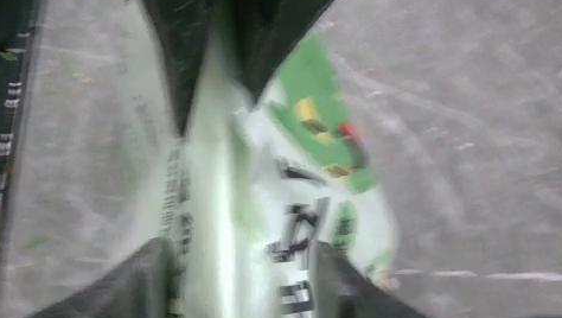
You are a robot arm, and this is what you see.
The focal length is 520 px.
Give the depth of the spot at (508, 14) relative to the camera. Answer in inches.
About 18.3 inches
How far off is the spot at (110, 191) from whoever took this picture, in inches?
About 13.1 inches
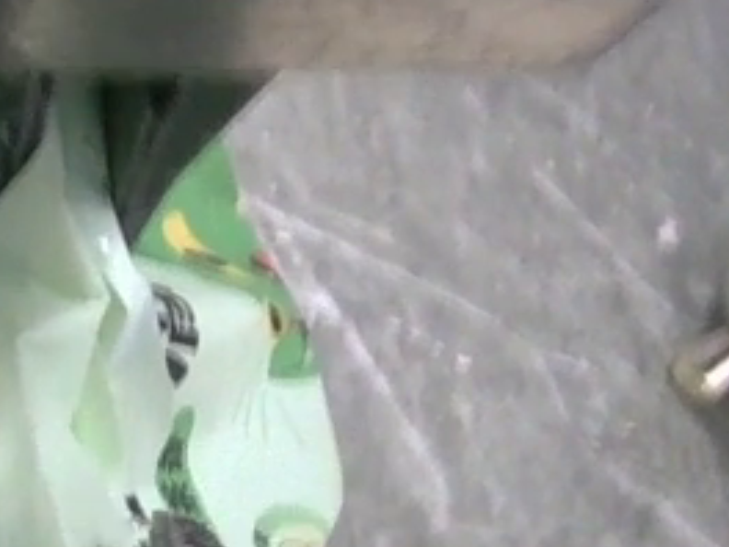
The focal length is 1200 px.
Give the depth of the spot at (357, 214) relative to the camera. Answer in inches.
About 18.6 inches
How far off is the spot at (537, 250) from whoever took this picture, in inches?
About 20.2 inches
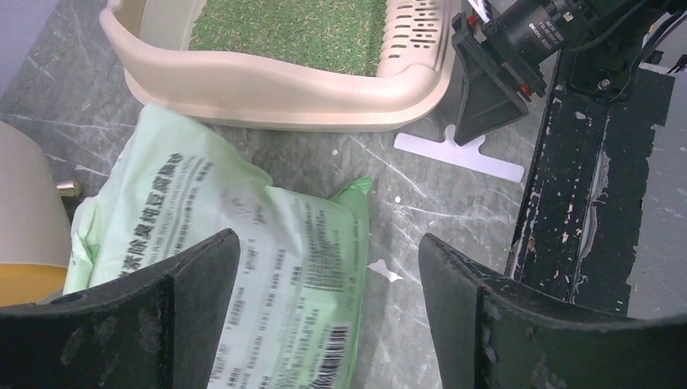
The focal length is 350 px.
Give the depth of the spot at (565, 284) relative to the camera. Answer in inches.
About 14.4 inches
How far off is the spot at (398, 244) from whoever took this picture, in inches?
About 15.5 inches
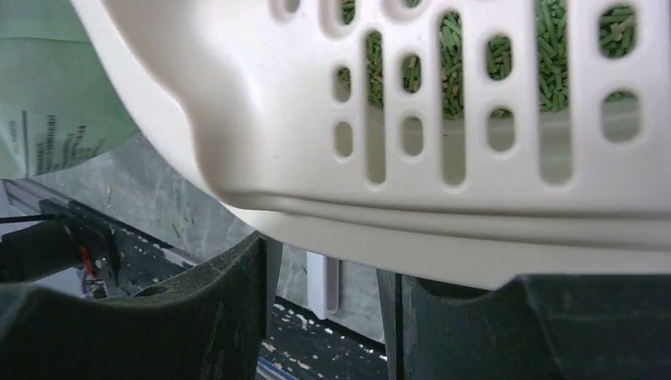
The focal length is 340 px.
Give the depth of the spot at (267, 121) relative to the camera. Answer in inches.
About 2.7 inches
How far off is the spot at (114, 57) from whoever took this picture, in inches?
About 2.9 inches
